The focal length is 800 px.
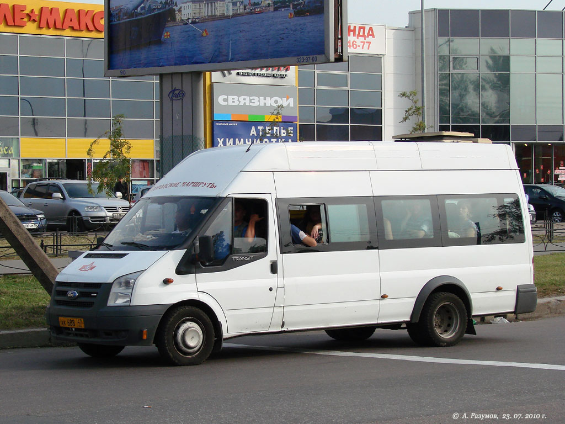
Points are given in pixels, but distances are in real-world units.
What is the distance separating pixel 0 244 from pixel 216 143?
280 inches

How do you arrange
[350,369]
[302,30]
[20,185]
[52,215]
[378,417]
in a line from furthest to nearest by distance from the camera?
[20,185], [52,215], [302,30], [350,369], [378,417]

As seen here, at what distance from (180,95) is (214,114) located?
1202 centimetres

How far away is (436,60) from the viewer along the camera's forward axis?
47.5m

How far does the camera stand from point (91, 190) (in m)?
23.2

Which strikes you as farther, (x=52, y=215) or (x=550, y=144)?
(x=550, y=144)

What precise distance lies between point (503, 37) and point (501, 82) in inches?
103

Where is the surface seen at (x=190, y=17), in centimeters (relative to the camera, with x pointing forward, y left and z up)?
(1520, 175, 367)

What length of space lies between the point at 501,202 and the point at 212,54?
21.8 ft

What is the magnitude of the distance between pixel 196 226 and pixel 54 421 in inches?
120

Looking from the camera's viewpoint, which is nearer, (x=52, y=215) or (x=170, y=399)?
(x=170, y=399)

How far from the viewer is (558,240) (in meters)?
24.7

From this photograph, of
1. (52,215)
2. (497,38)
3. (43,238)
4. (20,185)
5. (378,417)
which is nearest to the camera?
(378,417)

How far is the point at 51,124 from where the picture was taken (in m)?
40.3

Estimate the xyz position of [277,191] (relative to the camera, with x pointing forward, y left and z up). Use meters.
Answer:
(9.13, 0.06, 0.24)

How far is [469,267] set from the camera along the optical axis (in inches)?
400

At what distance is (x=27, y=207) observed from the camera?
2528 cm

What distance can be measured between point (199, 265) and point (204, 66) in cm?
725

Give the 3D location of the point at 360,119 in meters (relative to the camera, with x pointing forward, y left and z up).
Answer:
(46.66, -4.50, 5.36)

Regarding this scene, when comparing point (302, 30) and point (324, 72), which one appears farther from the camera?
point (324, 72)

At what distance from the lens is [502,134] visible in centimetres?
4838

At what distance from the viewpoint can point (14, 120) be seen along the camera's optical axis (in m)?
39.5

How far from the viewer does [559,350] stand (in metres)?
9.39
